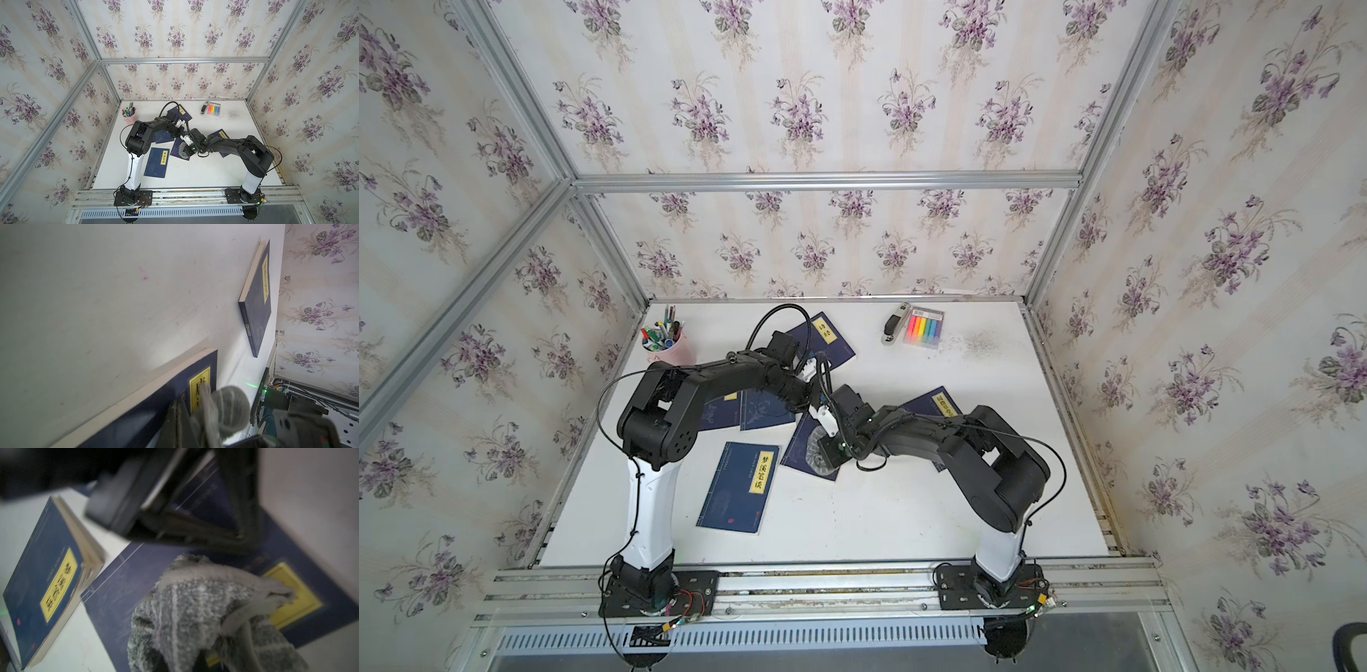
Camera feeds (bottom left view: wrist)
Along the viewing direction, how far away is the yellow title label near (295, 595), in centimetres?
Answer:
I'd say 8.3 cm.
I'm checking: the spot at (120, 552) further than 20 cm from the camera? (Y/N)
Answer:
N
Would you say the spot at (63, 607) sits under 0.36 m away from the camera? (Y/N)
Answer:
Y
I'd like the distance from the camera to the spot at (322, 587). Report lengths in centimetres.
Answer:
Its depth is about 8.2 cm.
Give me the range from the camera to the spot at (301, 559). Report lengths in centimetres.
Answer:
It's about 8.5 cm away.
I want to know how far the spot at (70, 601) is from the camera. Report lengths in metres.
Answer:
Its depth is about 0.151 m.
